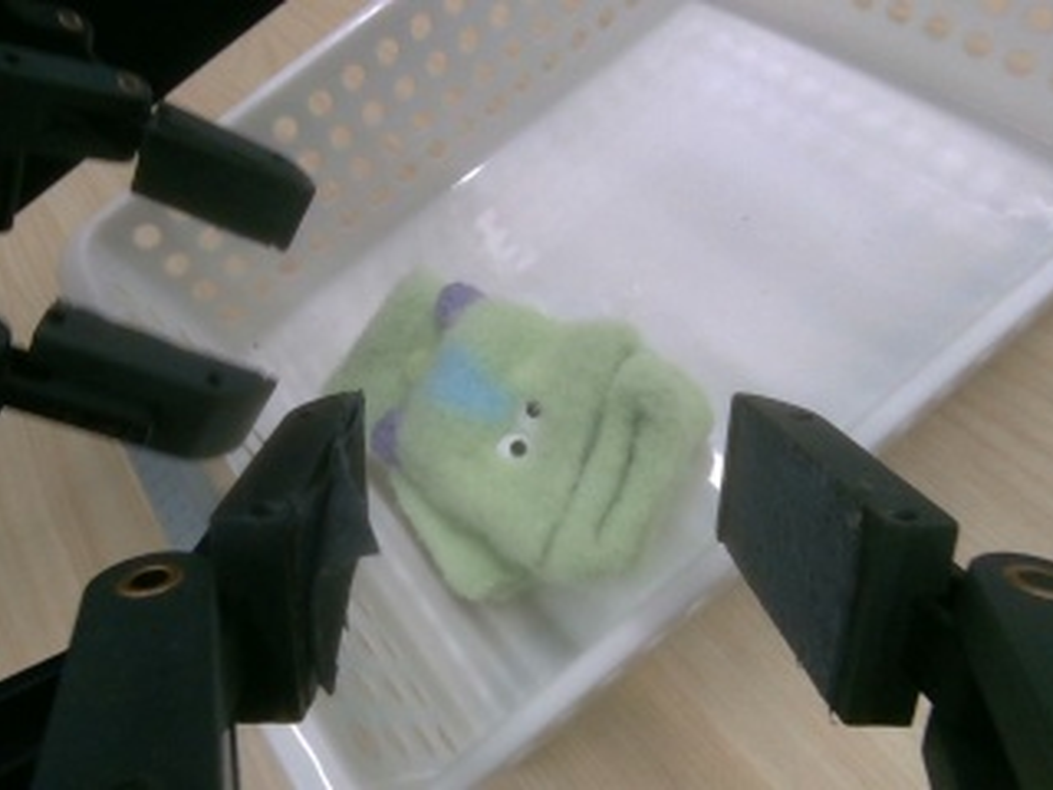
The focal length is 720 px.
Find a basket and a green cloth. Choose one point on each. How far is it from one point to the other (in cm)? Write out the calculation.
Basket: pixel (811, 182), depth ≈ 24.8 cm
Green cloth: pixel (541, 426), depth ≈ 19.3 cm
Offset in the image plane ≈ 12.9 cm
Depth offset = 24.8 - 19.3 = 5.5 cm
Distance = sqrt(offset in the image plane^2 + depth offset^2) = sqrt(12.9^2 + 5.5^2) = 14.0 cm
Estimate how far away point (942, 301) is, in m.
0.217
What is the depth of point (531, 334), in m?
0.200
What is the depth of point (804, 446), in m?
0.083
